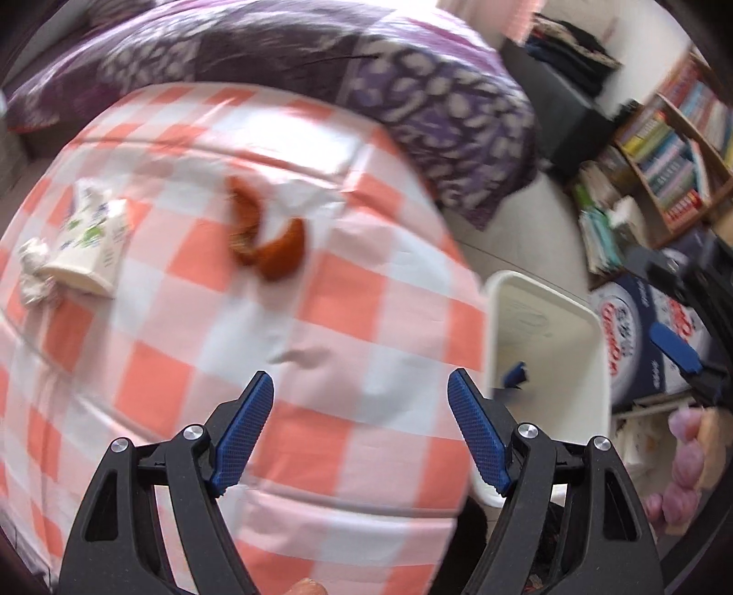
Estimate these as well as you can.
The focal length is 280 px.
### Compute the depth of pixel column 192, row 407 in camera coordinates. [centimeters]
15.2 cm

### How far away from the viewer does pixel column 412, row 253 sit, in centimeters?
23.5 cm

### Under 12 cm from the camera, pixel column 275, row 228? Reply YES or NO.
NO

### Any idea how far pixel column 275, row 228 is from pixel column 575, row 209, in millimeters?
1189 mm

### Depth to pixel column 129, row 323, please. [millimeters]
158 mm

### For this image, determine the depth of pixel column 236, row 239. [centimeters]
18.1 cm

